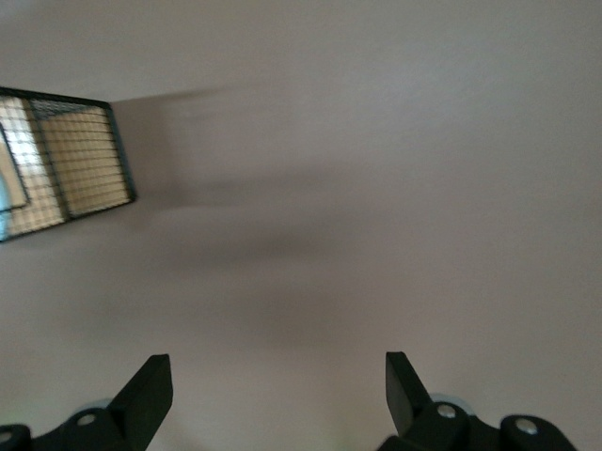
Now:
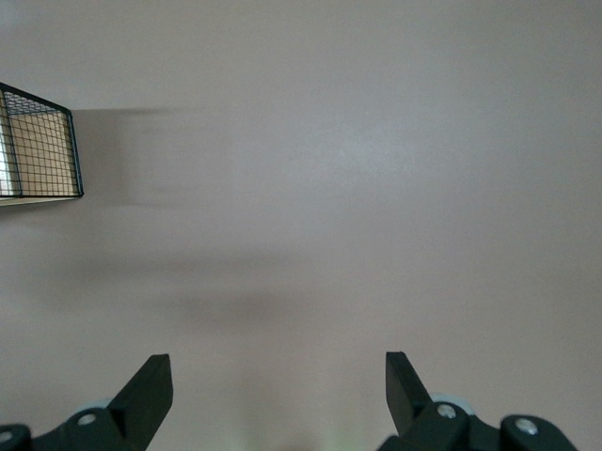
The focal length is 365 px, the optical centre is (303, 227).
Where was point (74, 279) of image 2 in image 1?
[140, 288]
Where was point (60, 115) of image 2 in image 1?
[98, 111]
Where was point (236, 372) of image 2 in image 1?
[319, 381]
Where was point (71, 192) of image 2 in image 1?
[121, 199]
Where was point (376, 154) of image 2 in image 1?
[486, 123]
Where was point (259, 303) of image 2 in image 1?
[340, 310]
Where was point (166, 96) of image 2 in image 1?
[213, 72]
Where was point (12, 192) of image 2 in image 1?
[58, 215]
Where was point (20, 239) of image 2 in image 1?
[80, 249]
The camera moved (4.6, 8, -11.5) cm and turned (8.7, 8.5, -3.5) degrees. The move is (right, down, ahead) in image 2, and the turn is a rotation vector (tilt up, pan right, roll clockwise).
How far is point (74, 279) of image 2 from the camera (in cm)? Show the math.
In image 1: (140, 288)
Lens distortion: small
Corrected for the turn = (140, 288) rotated by (-8.7, -8.5, 3.5) degrees = (56, 342)
Disparity in y = 342 - 279 = 63 px
Pixels from centre = 342 - 227 = 115 px
Depth = (focal length * move down - pixels from centre * move ahead) / disparity = (365 * 8 - 115 * (-11.5)) / 63 = (2920 - (-1322.5)) / 63 = 4242.5 / 63 = 67.3 cm
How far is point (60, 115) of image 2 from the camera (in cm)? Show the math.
In image 1: (98, 111)
Lens distortion: small
Corrected for the turn = (98, 111) rotated by (-8.7, -8.5, 3.5) degrees = (37, 147)
Disparity in y = 147 - 115 = 32 px
Pixels from centre = 147 - 227 = -80 px
Depth = (focal length * move down - pixels from centre * move ahead) / disparity = (365 * 8 - (-80) * (-11.5)) / 32 = (2920 - 920) / 32 = 2000 / 32 = 62.5 cm
